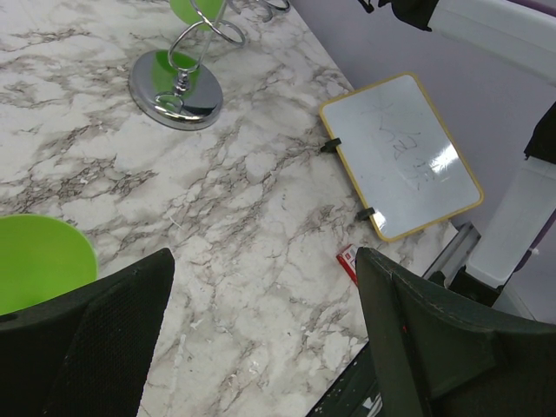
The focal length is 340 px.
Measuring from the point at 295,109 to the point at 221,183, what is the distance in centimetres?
25.9

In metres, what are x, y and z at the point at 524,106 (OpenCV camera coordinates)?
(0.471, -0.206, 0.652)

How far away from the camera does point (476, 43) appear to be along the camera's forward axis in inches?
15.41

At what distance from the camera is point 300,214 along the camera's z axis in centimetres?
56.8

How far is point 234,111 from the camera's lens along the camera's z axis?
1.948 ft

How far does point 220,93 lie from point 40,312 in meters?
0.543

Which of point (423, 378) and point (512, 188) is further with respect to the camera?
point (512, 188)

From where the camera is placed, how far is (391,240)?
608 millimetres

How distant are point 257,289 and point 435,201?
1.219 ft

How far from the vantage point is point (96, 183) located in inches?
16.66

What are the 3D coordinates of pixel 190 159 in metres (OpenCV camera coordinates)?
(-0.135, -0.080, 0.506)

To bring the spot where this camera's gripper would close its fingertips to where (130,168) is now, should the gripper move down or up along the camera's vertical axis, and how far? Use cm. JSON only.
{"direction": "up", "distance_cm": 7.9}

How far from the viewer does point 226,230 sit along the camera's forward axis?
0.486 m

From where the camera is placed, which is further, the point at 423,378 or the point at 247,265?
the point at 247,265

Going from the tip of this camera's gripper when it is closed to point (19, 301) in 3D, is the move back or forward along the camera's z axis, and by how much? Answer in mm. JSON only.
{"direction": "forward", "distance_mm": 138}

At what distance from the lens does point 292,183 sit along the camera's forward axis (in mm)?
588

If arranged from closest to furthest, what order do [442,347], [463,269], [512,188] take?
[442,347] < [512,188] < [463,269]

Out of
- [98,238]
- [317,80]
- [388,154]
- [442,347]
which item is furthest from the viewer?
[317,80]

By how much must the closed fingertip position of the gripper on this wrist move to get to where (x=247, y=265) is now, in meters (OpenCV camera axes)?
(-0.041, 0.055, 0.330)

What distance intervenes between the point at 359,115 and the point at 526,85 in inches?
12.49

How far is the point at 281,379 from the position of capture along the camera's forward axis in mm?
435

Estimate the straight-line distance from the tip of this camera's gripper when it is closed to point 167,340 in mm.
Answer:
298

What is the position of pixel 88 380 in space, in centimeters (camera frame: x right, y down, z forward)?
(-4.7, 4.0, 8.1)

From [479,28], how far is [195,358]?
1.634 feet

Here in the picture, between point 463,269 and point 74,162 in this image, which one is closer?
point 74,162

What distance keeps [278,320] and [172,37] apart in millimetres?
508

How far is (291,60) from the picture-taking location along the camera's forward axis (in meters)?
0.745
